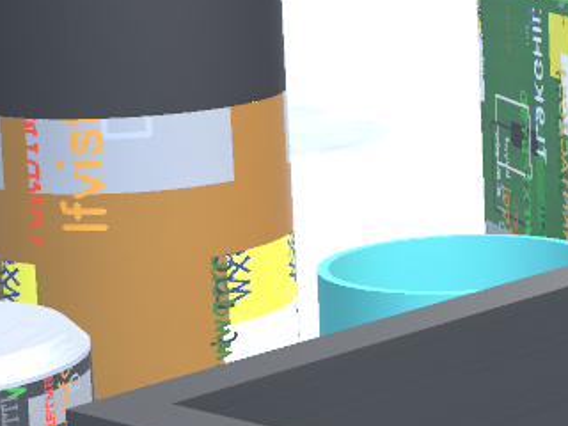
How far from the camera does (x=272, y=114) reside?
53.8 cm

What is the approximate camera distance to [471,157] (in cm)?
135.8

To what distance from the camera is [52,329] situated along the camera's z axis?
43.7 centimetres

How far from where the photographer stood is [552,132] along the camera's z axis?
2.204 feet

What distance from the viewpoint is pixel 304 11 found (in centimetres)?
230.4

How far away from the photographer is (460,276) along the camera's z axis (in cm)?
66.8

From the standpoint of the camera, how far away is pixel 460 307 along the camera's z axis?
445 millimetres
